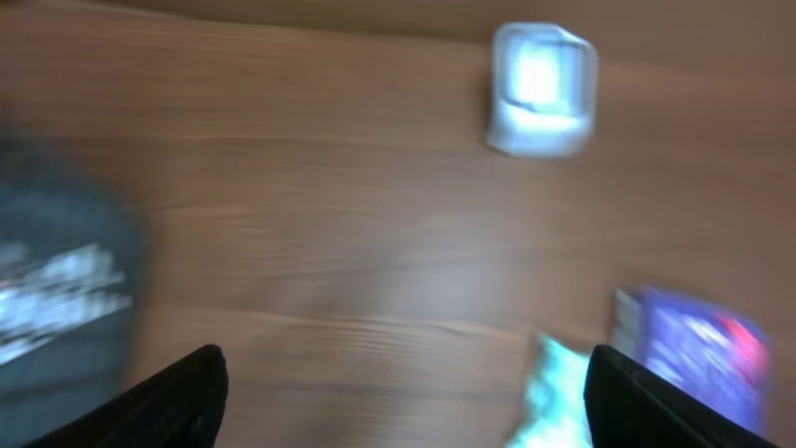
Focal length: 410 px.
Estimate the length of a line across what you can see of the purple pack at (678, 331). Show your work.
Physical span ≈ 19.1 cm
Opposite edges: (617, 294), (765, 385)
Span in the image = √((765 - 617)² + (385 - 294)²) = 174 px
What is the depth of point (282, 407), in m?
0.412
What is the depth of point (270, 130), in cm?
47.9
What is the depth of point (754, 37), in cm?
56.1
